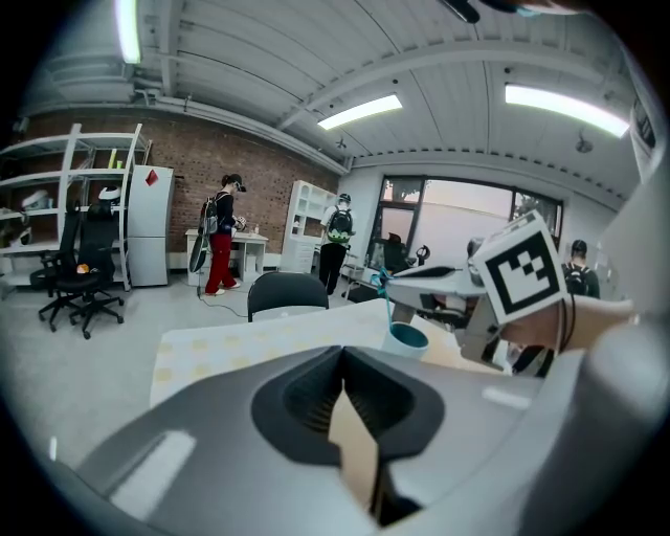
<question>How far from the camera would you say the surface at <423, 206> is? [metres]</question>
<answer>The surface at <423, 206> sits about 2.74 metres away.</answer>
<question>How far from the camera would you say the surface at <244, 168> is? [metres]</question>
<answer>The surface at <244, 168> sits about 2.19 metres away.</answer>
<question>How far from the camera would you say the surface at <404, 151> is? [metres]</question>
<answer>The surface at <404, 151> sits about 2.51 metres away.</answer>
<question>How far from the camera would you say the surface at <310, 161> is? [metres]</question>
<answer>The surface at <310, 161> sits about 2.98 metres away.</answer>
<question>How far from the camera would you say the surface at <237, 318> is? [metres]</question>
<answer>The surface at <237, 318> sits about 1.53 metres away.</answer>
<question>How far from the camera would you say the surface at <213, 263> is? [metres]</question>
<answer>The surface at <213, 263> sits about 1.66 metres away.</answer>
